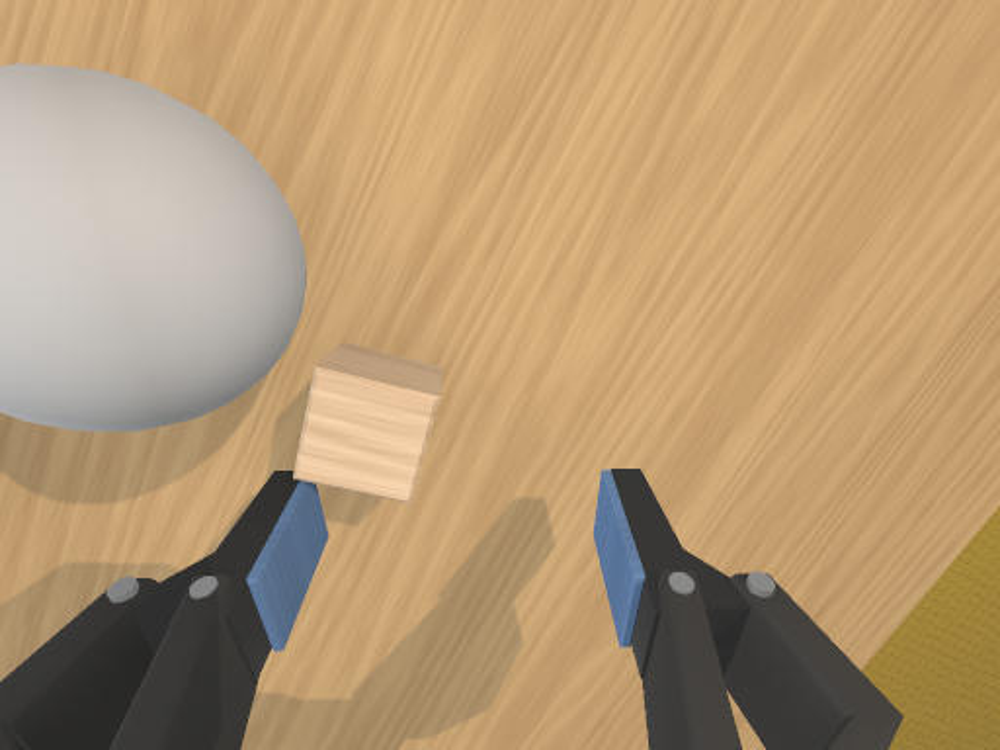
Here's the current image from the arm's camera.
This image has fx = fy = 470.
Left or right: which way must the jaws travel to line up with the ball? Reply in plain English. For the ball, it's left.
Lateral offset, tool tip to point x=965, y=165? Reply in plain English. Close to 14.6 centimetres to the right.
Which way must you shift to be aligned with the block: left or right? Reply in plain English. That's left.
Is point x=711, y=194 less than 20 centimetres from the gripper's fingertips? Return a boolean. True
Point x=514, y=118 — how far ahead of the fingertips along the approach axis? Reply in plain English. It's 4.5 centimetres.
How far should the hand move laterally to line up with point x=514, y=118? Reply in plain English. 1.5 centimetres to the right, roughly.
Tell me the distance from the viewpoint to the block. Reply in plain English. 11.1 centimetres or so.
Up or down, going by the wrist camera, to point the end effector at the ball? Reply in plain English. It's up.
